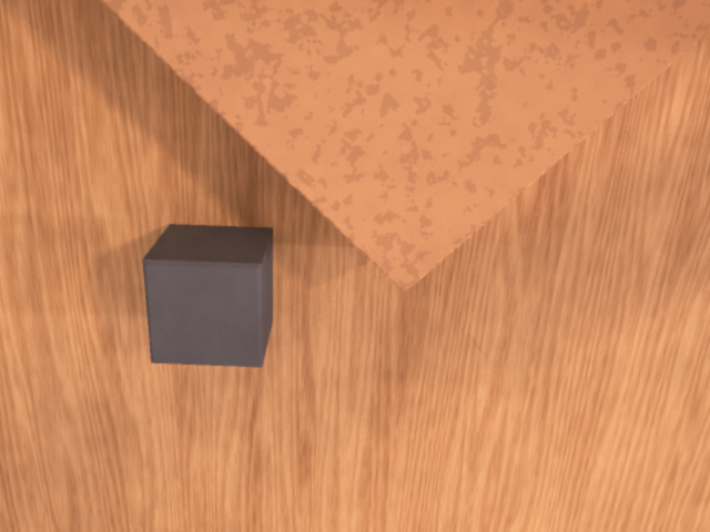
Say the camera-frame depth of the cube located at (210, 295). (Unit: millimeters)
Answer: 214 millimeters.
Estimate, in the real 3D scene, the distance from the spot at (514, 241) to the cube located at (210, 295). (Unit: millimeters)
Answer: 113 millimeters.
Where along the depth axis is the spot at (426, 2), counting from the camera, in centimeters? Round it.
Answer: 18 centimeters.
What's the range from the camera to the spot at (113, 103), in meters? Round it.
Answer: 0.23 meters.
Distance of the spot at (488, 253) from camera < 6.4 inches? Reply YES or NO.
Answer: NO.
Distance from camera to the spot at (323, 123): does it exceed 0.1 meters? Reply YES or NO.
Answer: YES.
